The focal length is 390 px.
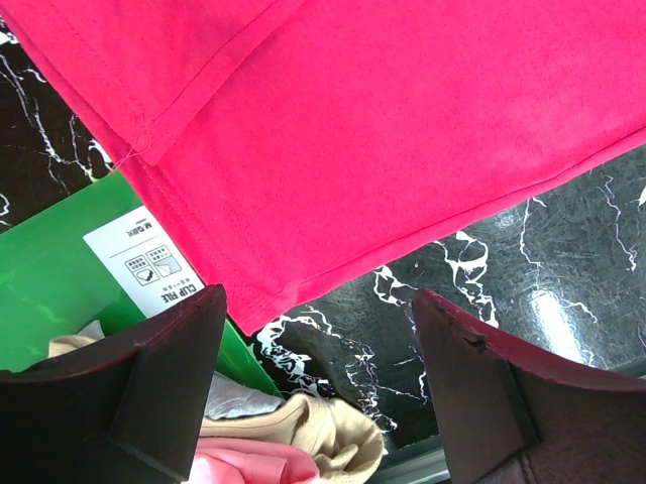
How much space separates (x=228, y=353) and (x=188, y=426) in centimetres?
16.1

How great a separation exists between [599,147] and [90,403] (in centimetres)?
25.4

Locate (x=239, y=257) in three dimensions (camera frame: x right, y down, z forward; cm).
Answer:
(-5.3, 0.7, 24.7)

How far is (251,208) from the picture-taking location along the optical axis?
23.4 cm

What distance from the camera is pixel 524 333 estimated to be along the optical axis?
0.269 m

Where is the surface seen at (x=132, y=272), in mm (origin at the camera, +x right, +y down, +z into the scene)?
(-120, 17, 244)

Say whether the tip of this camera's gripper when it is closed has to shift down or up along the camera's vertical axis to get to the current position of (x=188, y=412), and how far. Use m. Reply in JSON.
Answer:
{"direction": "down", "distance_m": 0.027}

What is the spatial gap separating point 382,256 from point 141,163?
15.2 cm

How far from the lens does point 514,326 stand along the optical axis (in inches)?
10.50

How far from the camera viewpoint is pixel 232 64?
20.2cm

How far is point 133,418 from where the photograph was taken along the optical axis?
7.8 centimetres

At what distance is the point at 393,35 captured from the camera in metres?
0.195

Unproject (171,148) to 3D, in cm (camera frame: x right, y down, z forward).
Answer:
(-8.6, -5.5, 22.0)

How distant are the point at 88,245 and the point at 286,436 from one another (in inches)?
6.97

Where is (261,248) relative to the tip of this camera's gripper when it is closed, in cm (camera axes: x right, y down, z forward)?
(-3.7, -1.8, 9.6)

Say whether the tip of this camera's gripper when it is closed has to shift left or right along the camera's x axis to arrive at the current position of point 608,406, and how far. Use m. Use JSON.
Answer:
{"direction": "right", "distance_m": 0.038}

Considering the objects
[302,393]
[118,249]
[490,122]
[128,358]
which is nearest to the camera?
[128,358]

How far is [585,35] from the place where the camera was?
0.628ft

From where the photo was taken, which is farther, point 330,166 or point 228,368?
point 228,368

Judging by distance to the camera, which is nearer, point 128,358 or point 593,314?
point 128,358

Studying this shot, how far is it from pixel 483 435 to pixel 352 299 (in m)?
0.177

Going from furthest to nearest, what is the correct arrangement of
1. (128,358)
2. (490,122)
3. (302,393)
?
(302,393) > (490,122) > (128,358)

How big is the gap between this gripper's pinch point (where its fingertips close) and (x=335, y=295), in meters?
0.113

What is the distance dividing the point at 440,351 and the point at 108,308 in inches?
9.02

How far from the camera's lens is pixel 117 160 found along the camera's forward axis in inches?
8.65

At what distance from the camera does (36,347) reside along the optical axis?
0.284 m

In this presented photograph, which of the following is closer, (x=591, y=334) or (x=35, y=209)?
(x=35, y=209)
